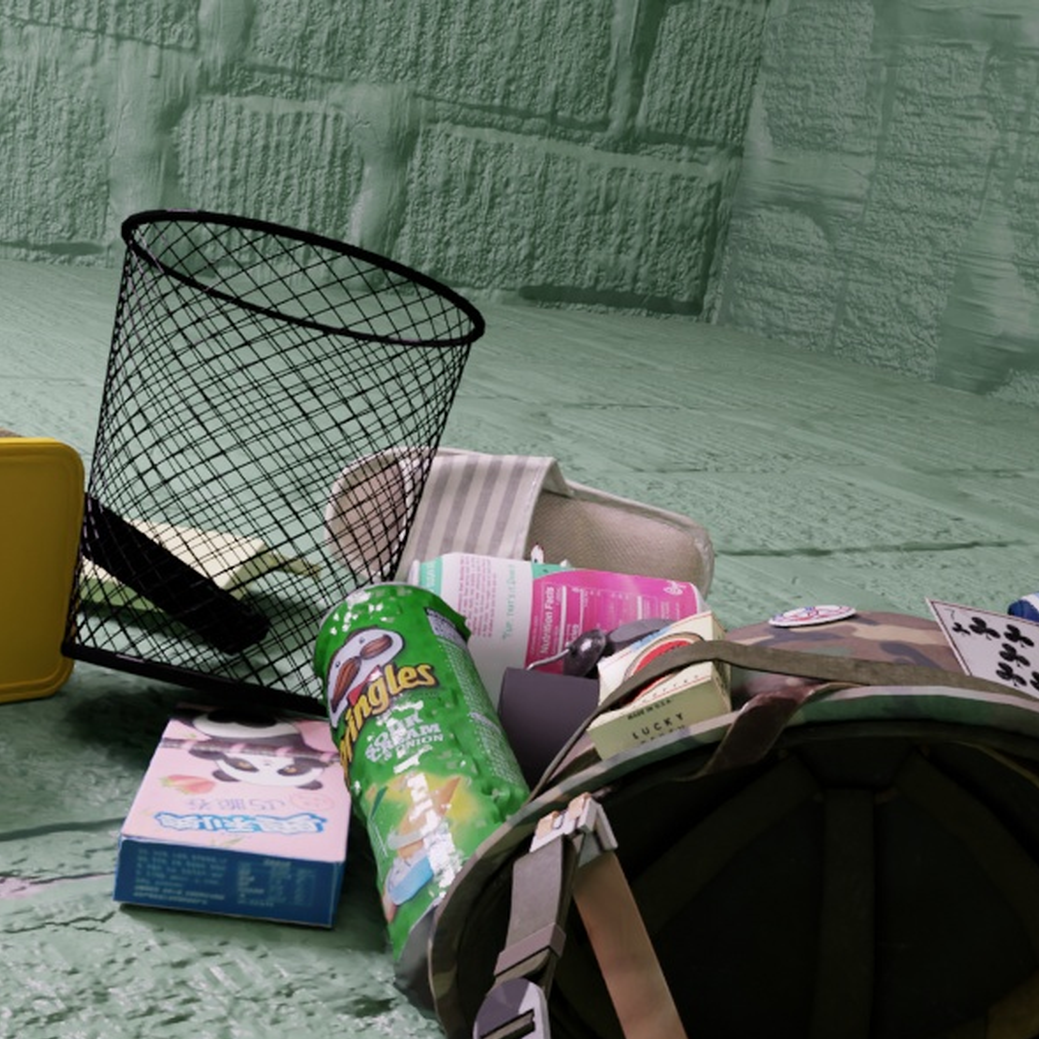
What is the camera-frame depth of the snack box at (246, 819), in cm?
69.6
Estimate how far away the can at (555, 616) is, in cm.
89.6
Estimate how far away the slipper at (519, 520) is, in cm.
109.4
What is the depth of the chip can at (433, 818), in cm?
65.0
